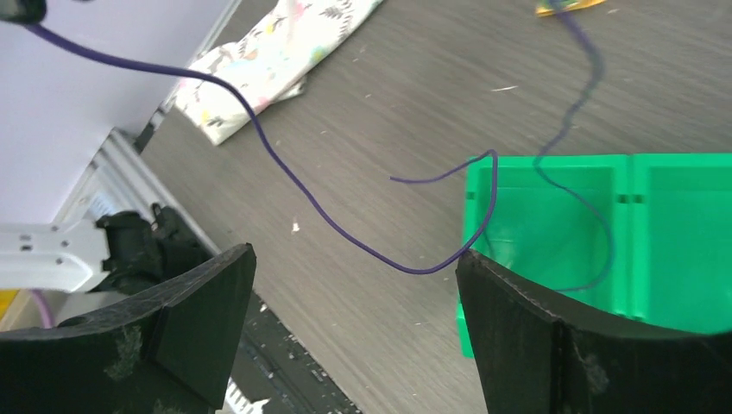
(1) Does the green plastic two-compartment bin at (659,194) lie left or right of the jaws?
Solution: Right
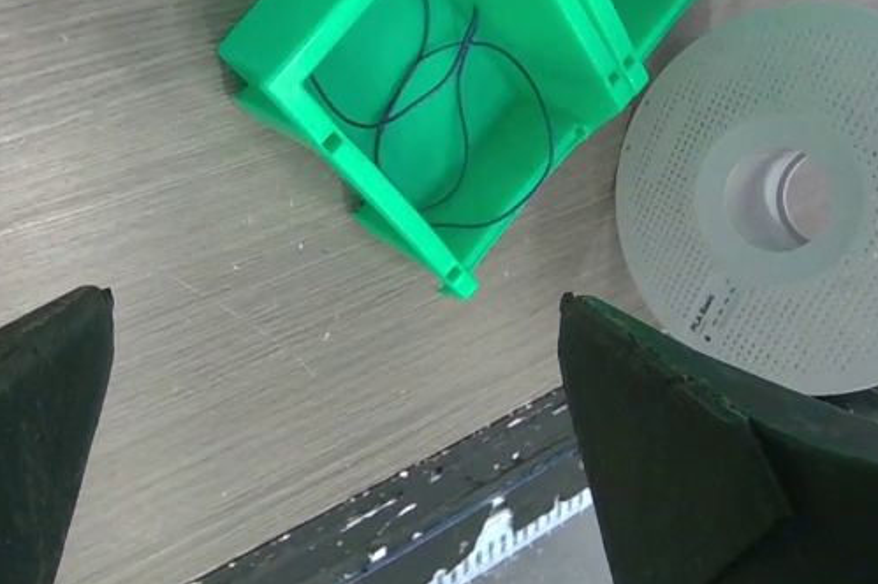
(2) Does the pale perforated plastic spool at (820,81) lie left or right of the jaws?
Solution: Right
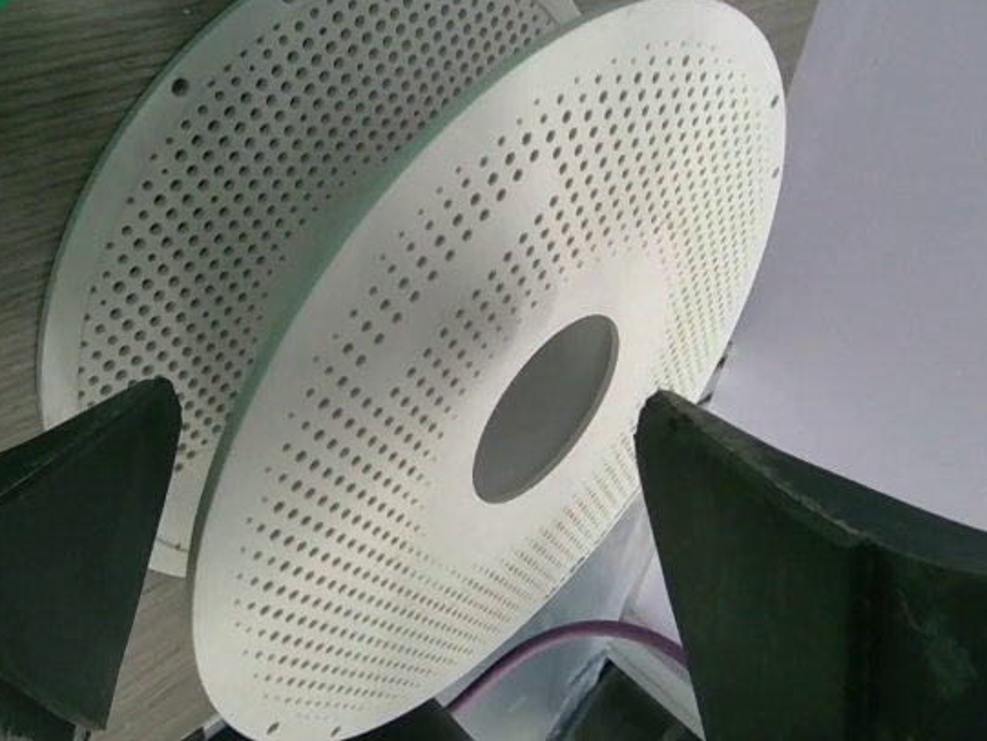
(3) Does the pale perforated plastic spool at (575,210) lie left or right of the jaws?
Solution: Right
